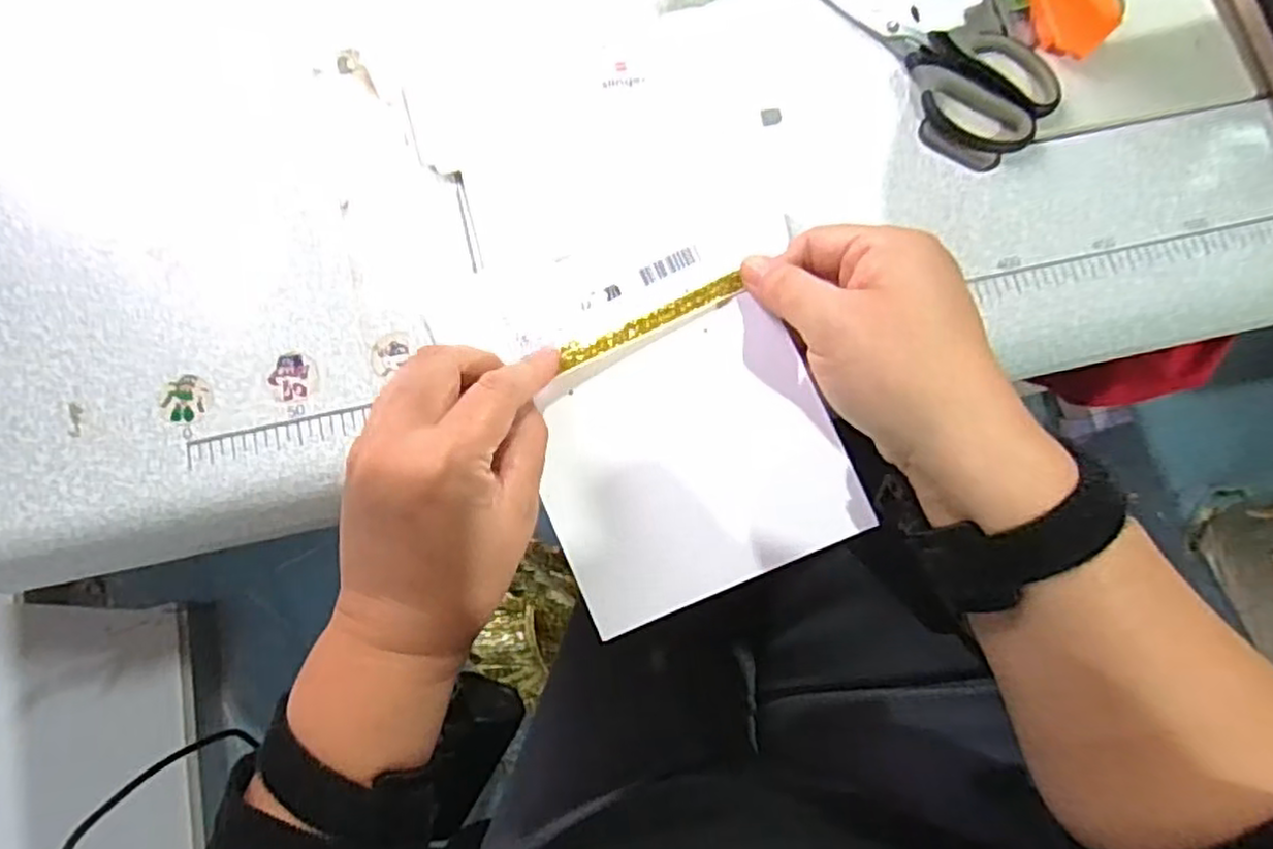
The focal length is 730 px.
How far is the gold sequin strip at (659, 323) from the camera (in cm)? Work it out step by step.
Opposite edges: (559, 363), (742, 281)
Real size ~ 9.0 cm
Apparent size = sqrt((742 - 559)**2 + (363 - 281)**2) = 201 px
Depth = focal length * real size / apparent size = 730 * 9.0 / 201 = 32.7 cm
